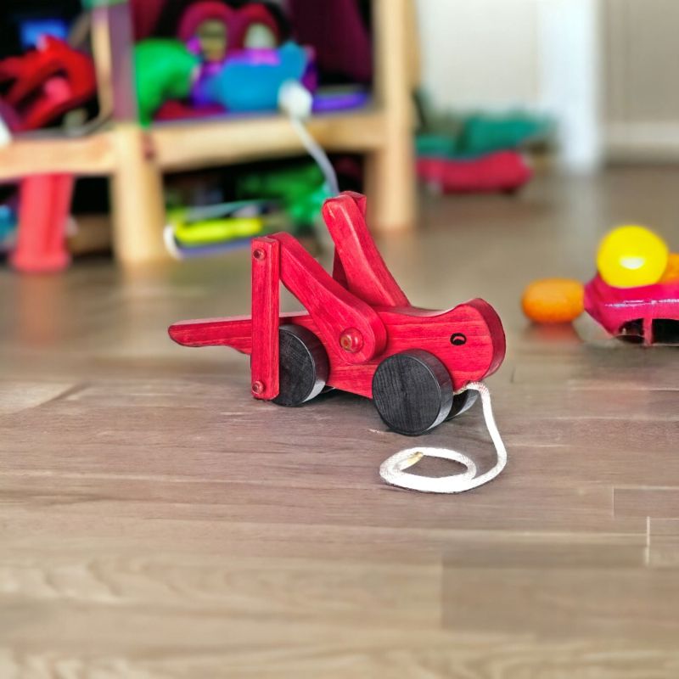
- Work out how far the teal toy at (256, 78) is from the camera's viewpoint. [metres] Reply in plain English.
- The teal toy at (256, 78) sits 1.97 metres from the camera.
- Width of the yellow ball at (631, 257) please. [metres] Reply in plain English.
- The breadth of the yellow ball at (631, 257) is about 0.06 metres.
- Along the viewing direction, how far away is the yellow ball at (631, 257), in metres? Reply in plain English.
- From where the picture was taken, the yellow ball at (631, 257) is about 1.38 metres away.
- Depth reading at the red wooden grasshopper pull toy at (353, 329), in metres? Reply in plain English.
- Along the camera's viewing axis, the red wooden grasshopper pull toy at (353, 329) is 1.22 metres out.
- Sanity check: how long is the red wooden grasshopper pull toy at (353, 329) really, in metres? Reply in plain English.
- The maximum extent of the red wooden grasshopper pull toy at (353, 329) is roughly 0.24 metres.
